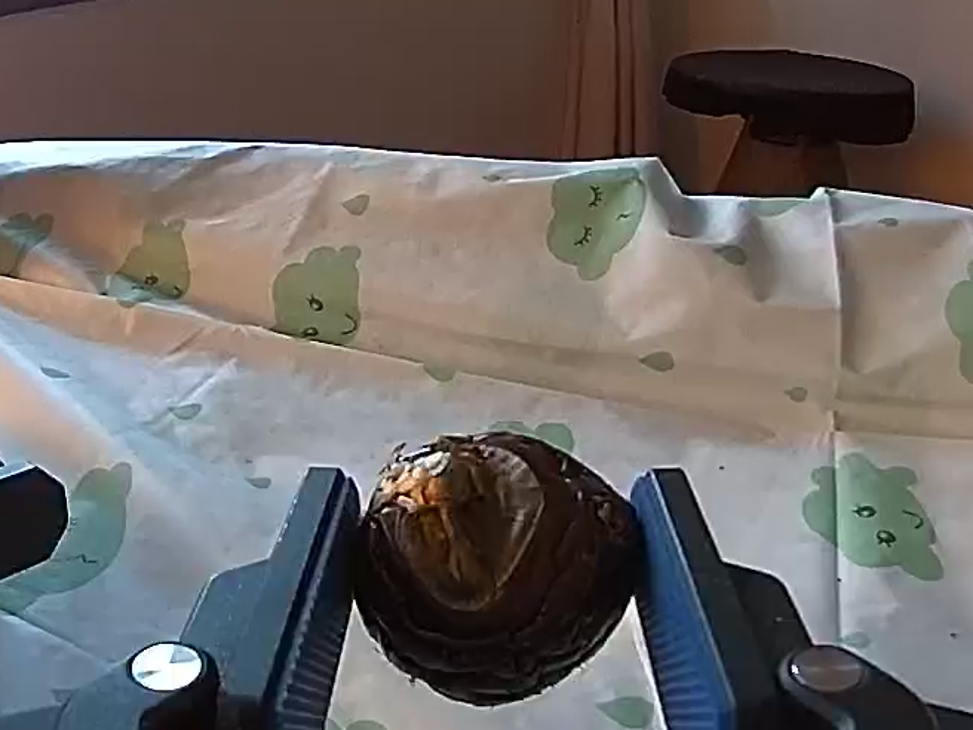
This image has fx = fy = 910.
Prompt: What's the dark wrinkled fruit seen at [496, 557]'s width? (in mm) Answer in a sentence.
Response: To fit around the dark wrinkled fruit seen at [496, 557], the fingers should spread 35 mm.

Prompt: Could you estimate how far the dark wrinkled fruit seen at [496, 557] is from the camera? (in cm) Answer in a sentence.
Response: The camera is separated from the dark wrinkled fruit seen at [496, 557] by 10.3 cm.

